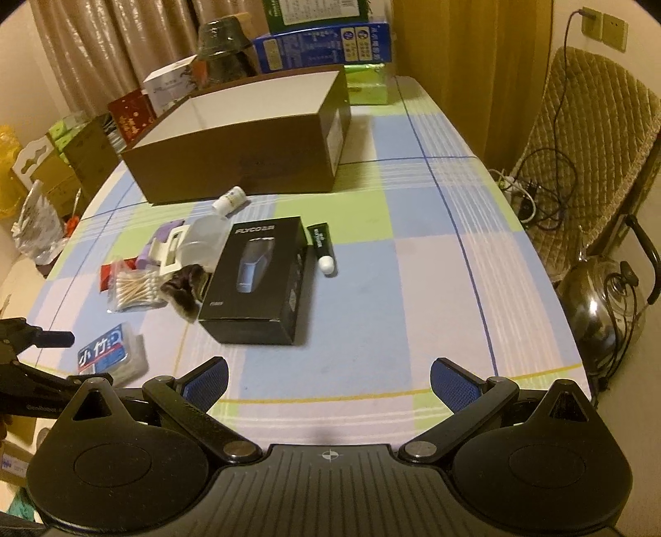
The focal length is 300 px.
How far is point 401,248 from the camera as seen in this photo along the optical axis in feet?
1.06

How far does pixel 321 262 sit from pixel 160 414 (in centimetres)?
24.7

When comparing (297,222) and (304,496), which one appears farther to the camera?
(297,222)

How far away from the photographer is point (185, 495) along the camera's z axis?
40 millimetres

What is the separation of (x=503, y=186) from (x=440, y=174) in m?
0.58

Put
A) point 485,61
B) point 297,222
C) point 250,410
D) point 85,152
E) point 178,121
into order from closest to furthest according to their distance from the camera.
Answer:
point 250,410
point 297,222
point 178,121
point 485,61
point 85,152

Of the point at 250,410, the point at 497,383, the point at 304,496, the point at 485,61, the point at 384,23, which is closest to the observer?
the point at 304,496

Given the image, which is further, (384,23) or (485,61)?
(485,61)

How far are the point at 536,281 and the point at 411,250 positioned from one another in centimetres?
14.1

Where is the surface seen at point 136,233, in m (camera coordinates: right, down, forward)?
(-0.314, -0.083, 0.430)

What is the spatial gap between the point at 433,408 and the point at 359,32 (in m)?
0.63

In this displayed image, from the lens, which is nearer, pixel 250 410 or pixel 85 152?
pixel 250 410

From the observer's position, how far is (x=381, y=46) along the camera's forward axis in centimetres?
46.4

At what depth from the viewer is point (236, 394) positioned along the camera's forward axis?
248 mm

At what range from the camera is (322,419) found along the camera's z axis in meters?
0.23

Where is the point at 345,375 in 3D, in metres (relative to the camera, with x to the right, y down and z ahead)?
(0.014, 0.075, 0.247)

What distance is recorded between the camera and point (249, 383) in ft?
0.83

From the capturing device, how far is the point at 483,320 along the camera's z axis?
256 millimetres

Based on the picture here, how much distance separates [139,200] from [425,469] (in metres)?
0.62

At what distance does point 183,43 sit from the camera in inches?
42.74

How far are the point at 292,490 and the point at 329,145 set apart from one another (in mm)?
387

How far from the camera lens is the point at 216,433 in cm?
6.2

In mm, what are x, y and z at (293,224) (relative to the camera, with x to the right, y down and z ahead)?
(-35, -60, 305)
